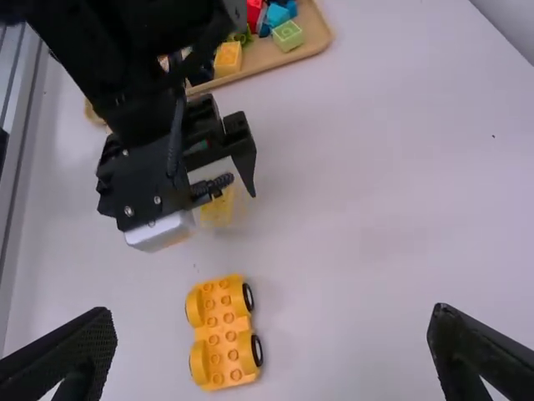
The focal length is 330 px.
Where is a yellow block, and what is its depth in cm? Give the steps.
Pixel: (229, 61)
Edges: (214, 59), (241, 59)
Size in pixels = 241 - 214 = 27 px
True size ~ 3.8 cm
Distance from the camera = focal length * true size / size in pixels = 330 * 3.8 / 27 = 46.4 cm
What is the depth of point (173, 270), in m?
0.354
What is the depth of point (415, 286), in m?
0.299
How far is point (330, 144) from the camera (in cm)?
38.7
